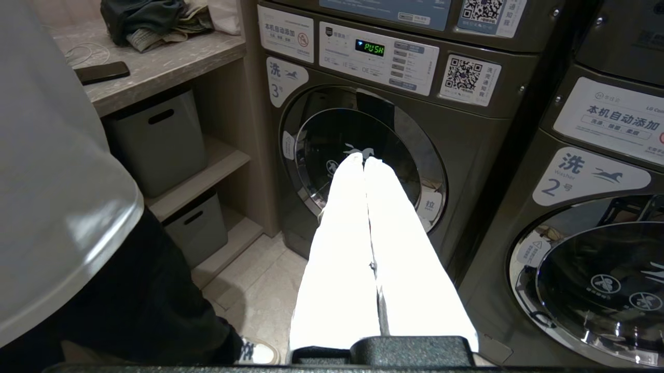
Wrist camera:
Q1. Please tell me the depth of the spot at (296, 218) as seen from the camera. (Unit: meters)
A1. 1.347 m

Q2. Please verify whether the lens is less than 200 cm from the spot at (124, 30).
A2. yes

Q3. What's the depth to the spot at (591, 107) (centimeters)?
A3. 59.4 cm

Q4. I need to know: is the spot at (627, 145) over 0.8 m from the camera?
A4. no

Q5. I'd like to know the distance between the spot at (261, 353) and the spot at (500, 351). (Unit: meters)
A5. 0.800 m

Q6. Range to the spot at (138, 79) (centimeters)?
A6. 81.3 cm

